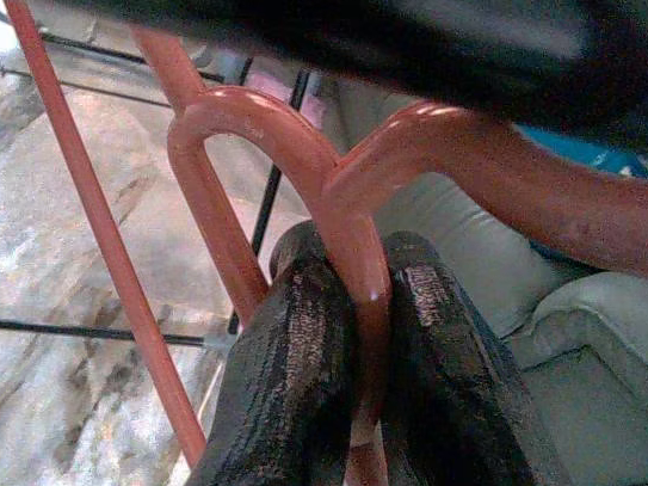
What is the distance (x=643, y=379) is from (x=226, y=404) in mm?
615

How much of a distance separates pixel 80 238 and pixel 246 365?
939 mm

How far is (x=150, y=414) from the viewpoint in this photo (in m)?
0.77

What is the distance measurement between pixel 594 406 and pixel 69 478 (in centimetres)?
71.3

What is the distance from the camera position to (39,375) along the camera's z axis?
742 millimetres

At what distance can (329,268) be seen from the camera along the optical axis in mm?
72

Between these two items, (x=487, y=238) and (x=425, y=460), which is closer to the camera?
(x=425, y=460)

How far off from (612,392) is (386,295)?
2.093 ft

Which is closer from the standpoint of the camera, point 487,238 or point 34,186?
point 487,238

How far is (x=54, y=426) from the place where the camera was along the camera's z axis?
0.71 meters

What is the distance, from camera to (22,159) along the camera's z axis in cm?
93.1

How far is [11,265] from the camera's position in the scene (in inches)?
32.03

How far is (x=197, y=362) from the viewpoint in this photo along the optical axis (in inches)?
33.25

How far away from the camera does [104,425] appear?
0.74m

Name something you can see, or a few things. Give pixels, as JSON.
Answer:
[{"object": "pink hanger", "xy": [279, 135]}]

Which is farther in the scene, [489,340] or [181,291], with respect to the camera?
[181,291]

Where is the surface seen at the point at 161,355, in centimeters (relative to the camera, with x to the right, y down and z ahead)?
(-5.5, 3.8, 16.1)

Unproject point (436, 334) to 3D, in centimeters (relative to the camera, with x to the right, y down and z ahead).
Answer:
(1.5, 1.2, 6.5)
